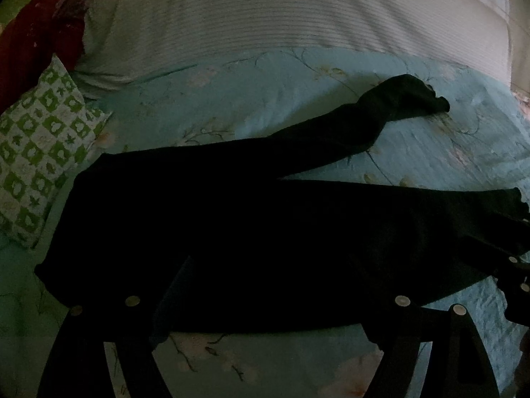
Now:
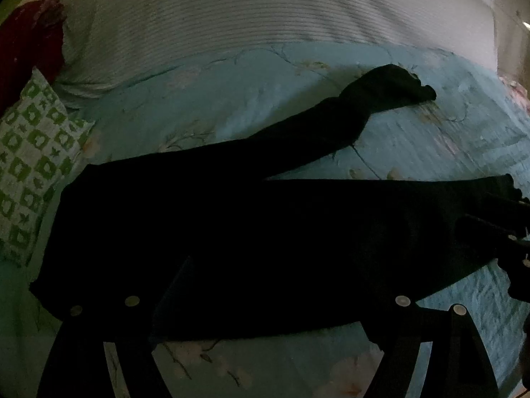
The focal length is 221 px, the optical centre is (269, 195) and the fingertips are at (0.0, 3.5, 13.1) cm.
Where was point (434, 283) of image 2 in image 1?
[440, 289]
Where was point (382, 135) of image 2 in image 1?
[396, 143]
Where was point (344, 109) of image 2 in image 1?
[360, 115]
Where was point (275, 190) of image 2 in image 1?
[284, 190]
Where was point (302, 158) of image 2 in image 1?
[316, 160]
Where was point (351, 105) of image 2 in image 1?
[367, 112]
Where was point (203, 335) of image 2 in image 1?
[211, 328]
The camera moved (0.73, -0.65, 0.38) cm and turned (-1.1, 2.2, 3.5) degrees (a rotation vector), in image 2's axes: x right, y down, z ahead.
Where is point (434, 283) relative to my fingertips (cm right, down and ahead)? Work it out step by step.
Match in image 1: (440, 289)
Lens distortion: significant, but it mostly cancels in the depth
Without the rotation = (440, 289) rotated by (1.1, -2.2, -3.5) degrees = (431, 272)
Disparity in y = 272 - 283 = -11 px
Pixels from centre = 272 - 195 = 77 px
Depth = (focal length × move down - pixels from centre × move ahead) / disparity = (221 × (-0.65) - 77 × 0.38) / (-11) = (-143.65 - 29.26) / (-11) = -172.91 / (-11) = 15.7 cm
Right of the camera ≈ 16.2 cm
Down from the camera ≈ 8.6 cm
From the fingertips = (right, down, depth) - fingertips = (16.2, 8.6, 15.7) - (0.0, 3.5, 13.1) = (16.2, 5.1, 2.6) cm
Between the fingers? no
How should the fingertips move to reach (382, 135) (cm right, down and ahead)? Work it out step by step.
Match in image 1: (396, 143)
Lens distortion: too large to triangulate
Estimated depth ≈ 27.4 cm
Right of the camera ≈ 15.9 cm
Down from the camera ≈ -8.4 cm
From the fingertips = (right, down, depth) - fingertips = (15.9, -8.4, 27.4) - (0.0, 3.5, 13.1) = (15.9, -11.9, 14.3) cm
Between the fingers? no
